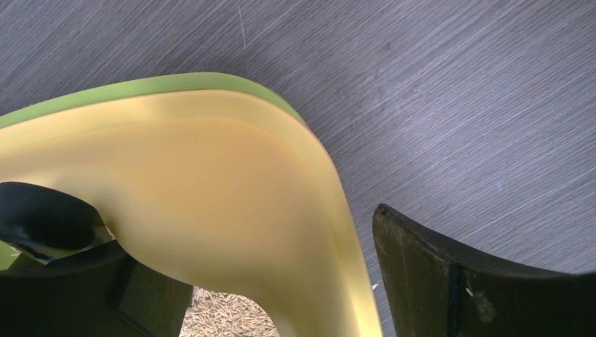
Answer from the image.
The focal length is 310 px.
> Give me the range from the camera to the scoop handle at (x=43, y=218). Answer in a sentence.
The scoop handle at (x=43, y=218) is at a depth of 9.1 centimeters.
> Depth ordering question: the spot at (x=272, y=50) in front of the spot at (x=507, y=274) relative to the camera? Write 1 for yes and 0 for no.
0
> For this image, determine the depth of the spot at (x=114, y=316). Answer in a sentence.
From where the picture was taken, the spot at (x=114, y=316) is about 7.5 centimeters away.
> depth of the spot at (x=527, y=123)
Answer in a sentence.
From the look of it, the spot at (x=527, y=123) is 22.0 centimeters from the camera.
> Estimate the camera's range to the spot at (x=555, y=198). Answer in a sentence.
From the lens, the spot at (x=555, y=198) is about 23.5 centimeters away.
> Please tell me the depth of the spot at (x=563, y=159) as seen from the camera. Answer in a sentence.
In this image, the depth of the spot at (x=563, y=159) is roughly 22.6 centimeters.
